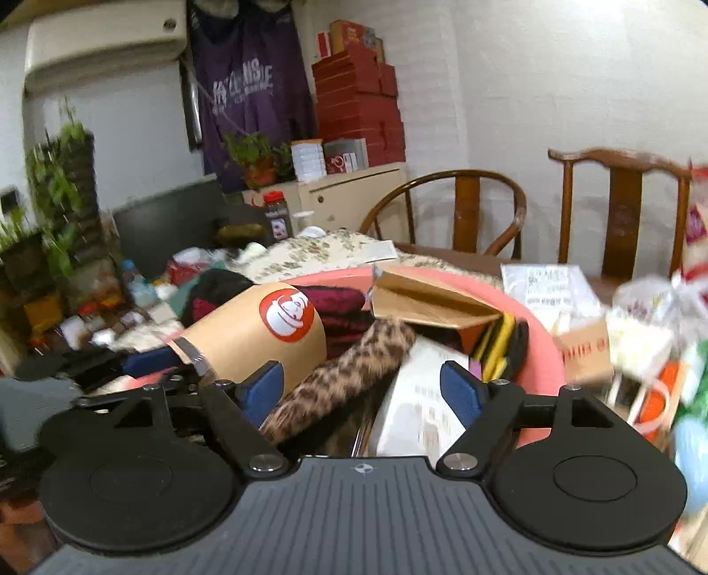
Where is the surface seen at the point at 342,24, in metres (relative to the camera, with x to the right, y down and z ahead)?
(-0.103, -1.140, 1.119)

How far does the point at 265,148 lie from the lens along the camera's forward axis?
1262 millimetres

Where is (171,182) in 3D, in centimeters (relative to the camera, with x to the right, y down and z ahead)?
(-96.5, -50.7, 138.2)

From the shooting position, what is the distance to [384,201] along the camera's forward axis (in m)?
1.366

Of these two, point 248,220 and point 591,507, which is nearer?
point 591,507

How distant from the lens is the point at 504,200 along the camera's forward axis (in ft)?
4.267

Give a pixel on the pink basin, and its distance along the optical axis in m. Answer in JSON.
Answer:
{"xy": [538, 336], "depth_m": 0.225}

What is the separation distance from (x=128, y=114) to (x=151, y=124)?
5.43 inches

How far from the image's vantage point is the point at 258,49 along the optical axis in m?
1.359

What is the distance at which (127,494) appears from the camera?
37 millimetres

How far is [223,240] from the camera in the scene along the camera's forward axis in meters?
1.087

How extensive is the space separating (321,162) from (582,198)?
1.056m

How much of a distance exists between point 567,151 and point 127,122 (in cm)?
194.2

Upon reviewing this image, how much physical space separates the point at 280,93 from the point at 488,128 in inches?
42.51

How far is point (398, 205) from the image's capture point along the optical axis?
1.462 m

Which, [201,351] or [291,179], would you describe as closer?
[201,351]

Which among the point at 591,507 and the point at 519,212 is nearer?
the point at 591,507

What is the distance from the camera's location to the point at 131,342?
43.9 centimetres
